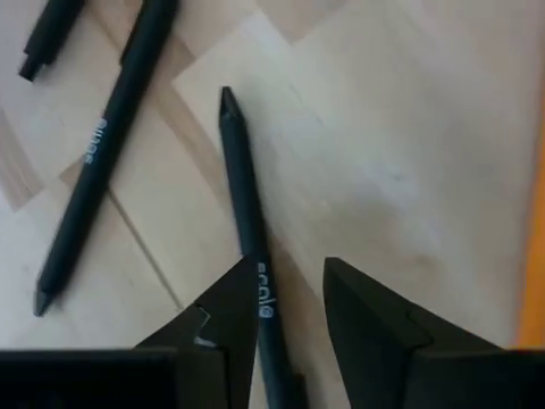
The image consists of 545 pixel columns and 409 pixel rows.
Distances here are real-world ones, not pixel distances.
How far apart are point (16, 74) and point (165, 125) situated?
0.08 meters

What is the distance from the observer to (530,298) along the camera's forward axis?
0.11 meters

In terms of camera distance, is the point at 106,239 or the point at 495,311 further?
the point at 106,239

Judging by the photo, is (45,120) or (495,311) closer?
(495,311)

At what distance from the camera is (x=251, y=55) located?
13.8 centimetres

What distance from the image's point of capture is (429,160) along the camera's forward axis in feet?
0.41

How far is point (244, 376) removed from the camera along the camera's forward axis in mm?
77

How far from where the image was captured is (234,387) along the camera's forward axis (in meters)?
0.07

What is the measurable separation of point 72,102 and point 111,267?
0.232 ft

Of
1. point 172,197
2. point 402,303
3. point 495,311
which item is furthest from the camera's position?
point 172,197

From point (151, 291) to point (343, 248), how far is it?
0.07 meters

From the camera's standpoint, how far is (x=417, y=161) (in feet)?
0.41

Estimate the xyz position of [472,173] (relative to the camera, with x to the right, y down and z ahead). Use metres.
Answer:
(0.065, -0.010, 0.122)

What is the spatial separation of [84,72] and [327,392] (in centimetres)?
15.5

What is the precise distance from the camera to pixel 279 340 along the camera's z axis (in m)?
0.12

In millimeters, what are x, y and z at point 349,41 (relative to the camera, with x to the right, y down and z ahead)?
(27, -58, 132)

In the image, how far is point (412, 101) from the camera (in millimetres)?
127

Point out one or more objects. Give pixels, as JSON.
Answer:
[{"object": "dark pen", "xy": [265, 278]}]
